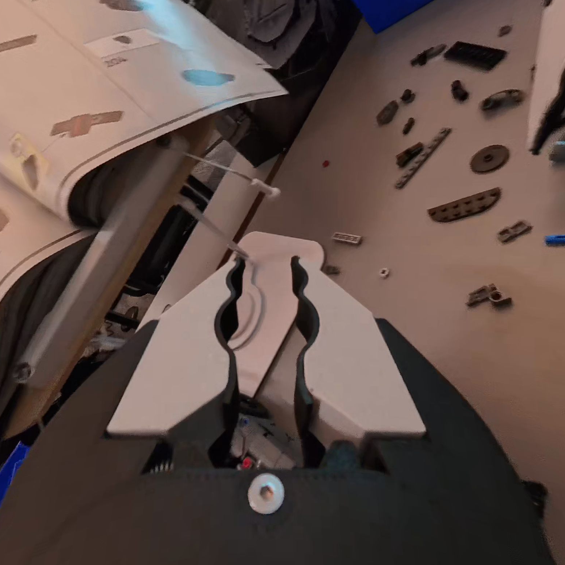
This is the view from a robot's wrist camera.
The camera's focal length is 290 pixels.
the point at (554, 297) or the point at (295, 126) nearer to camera The point at (554, 297)
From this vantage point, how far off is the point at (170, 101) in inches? 8.0 inches
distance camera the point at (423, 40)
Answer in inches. 14.0 inches
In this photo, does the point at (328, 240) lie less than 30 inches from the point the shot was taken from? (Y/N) Y
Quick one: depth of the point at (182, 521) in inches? 1.7 inches
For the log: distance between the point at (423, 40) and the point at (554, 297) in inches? 13.4 inches
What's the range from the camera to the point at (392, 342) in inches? 3.4 inches
